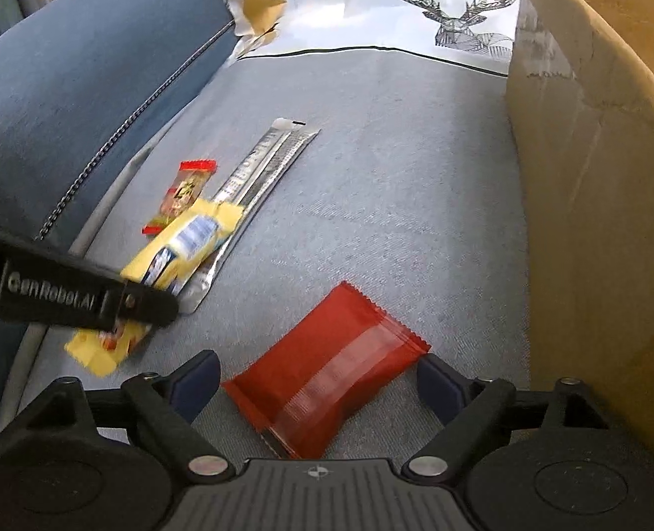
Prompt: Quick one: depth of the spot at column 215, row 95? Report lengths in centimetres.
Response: It's 32.4cm away.

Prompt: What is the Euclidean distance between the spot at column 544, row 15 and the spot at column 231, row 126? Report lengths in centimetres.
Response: They're about 24.4cm apart.

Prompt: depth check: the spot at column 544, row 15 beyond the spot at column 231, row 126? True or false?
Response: False.

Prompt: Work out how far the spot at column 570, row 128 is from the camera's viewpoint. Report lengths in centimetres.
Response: I'd estimate 12.8cm.

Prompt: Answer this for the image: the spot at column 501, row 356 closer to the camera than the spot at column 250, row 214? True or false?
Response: True.

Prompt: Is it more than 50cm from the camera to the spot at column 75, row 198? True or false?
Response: False.

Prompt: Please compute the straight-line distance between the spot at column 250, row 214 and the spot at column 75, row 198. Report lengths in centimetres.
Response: ~14.2cm

